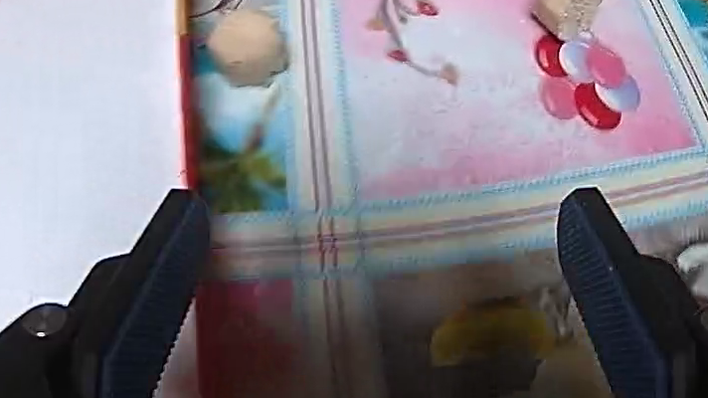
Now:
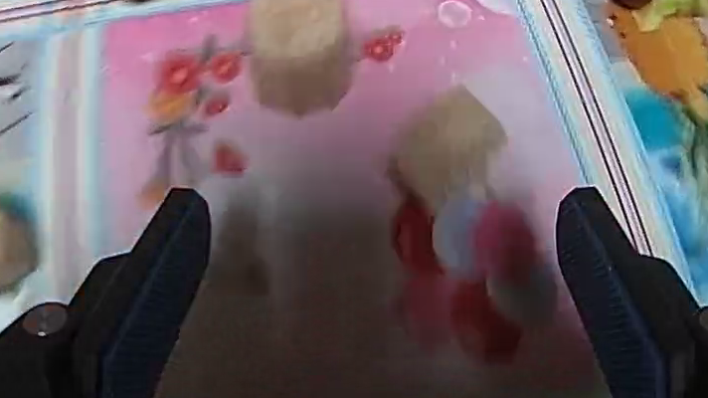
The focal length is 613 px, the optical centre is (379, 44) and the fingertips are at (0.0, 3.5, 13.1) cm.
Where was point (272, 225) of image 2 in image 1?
[458, 45]
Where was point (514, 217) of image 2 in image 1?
[610, 51]
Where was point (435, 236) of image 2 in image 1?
[561, 56]
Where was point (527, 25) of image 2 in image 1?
out of view
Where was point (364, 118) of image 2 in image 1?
out of view
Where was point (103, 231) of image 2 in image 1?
[339, 46]
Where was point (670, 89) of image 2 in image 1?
out of view
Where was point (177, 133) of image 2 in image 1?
out of view
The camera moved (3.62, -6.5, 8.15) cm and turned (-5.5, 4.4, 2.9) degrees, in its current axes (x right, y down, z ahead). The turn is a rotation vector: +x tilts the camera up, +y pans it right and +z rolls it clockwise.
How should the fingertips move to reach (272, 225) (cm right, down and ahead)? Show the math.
Same point in image 1: (458, 45)
Lens distortion: small
Corrected for the turn = (458, 45) rotated by (5.5, -4.4, -2.9) degrees = (409, -17)
Shift in y = -17 − 225 = -242 px
Pixels from centre = -17 − 44 = -61 px
Depth = (focal length × move down − pixels from centre × move ahead) ÷ shift = (613 × (-6.5) − (-61) × 8.15) ÷ (-242) = (-3984.5 − (-497.15)) ÷ (-242) = -3487.35 ÷ (-242) = 14.4 cm
Right of the camera ≈ -2.6 cm
Down from the camera ≈ 4.4 cm
From the fingertips = (right, down, depth) − fingertips = (-2.6, 4.4, 14.4) − (0.0, 3.5, 13.1) = (-2.6, 0.9, 1.3) cm
If I closed now, would that point be between the fingertips? maybe
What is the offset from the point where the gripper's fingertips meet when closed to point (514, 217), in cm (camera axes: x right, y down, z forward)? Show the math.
Same point in image 1: (610, 51)
Lens distortion: small
Corrected for the turn = (610, 51) rotated by (5.5, -4.4, -2.9) degrees = (557, -18)
Shift in y = -18 − 217 = -235 px
Pixels from centre = -18 − 44 = -62 px
Depth = (focal length × move down − pixels from centre × move ahead) ÷ shift = (613 × (-6.5) − (-62) × 8.15) ÷ (-235) = (-3984.5 − (-505.3)) ÷ (-235) = -3479.2 ÷ (-235) = 14.8 cm
Right of the camera ≈ 3.4 cm
Down from the camera ≈ 4.4 cm
From the fingertips = (right, down, depth) − fingertips = (3.4, 4.4, 14.8) − (0.0, 3.5, 13.1) = (3.4, 0.9, 1.7) cm
If I closed now, would that point be between the fingertips? maybe
